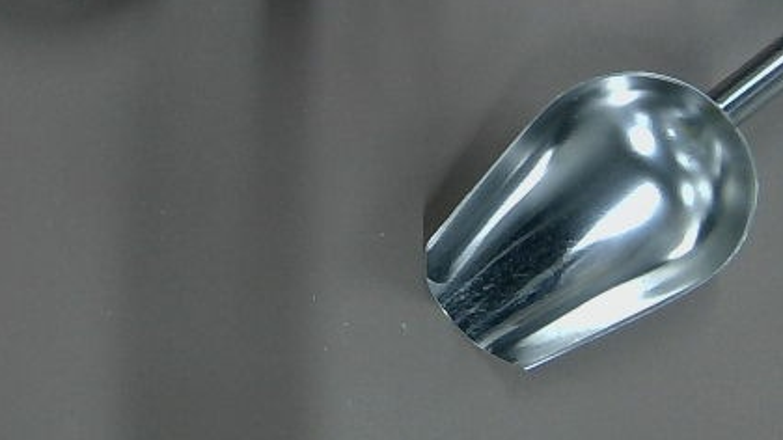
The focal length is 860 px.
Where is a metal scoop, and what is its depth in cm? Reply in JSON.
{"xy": [590, 220], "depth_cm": 38.2}
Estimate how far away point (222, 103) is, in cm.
42.0
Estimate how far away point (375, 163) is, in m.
0.412
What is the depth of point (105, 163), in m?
0.421
